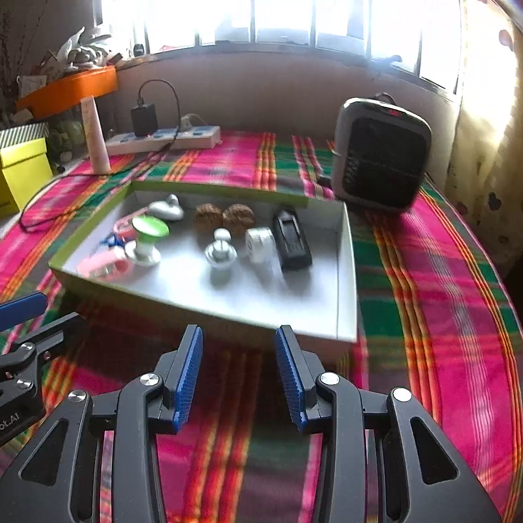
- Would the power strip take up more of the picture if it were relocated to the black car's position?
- yes
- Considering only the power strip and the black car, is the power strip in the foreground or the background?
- the background
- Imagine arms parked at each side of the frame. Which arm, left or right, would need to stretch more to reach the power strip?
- right
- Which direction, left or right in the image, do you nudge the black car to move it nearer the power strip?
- left
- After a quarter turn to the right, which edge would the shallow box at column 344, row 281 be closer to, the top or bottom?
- bottom
